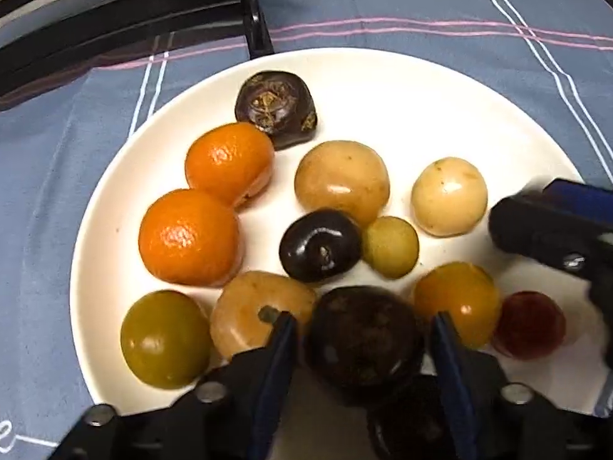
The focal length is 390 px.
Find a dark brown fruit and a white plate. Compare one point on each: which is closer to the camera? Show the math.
Dark brown fruit: at (362, 351), depth ~ 10.8 cm
White plate: at (425, 106), depth ~ 21.9 cm
Comparison: 10.8 < 21.9
Closer to the camera: dark brown fruit
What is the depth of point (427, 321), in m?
0.141
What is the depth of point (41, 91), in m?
0.236
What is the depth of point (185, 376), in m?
0.126
